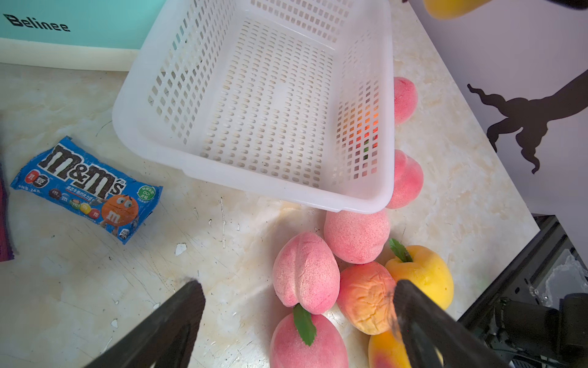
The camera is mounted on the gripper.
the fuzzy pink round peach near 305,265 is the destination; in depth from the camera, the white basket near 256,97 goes closer
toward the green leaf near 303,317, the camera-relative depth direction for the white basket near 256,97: closer
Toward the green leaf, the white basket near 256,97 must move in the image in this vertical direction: down.
